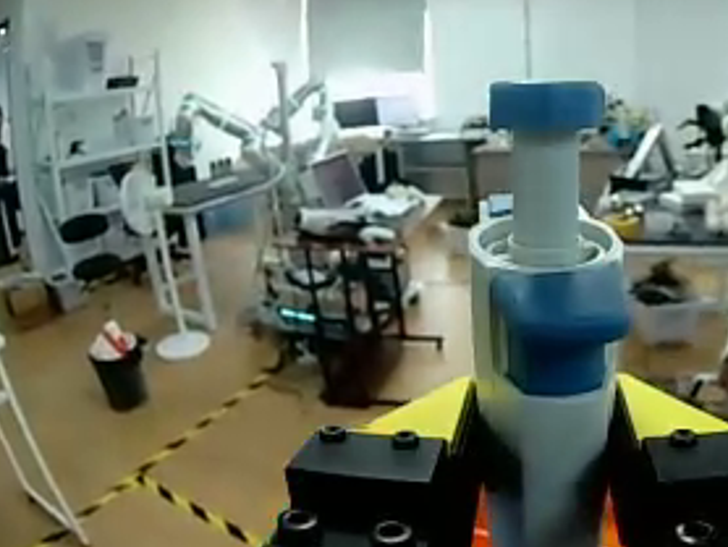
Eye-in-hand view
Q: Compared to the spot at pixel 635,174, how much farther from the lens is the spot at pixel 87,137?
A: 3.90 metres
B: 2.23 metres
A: B
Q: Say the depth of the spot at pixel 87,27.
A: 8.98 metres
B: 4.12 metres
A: B
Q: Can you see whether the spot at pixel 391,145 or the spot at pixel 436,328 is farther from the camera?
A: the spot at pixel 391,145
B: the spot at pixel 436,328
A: A
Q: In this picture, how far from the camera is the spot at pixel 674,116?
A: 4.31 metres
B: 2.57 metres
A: A
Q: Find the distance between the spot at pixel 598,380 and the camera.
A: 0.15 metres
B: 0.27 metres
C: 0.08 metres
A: C
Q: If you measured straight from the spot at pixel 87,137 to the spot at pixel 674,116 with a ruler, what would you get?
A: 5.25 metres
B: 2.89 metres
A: A
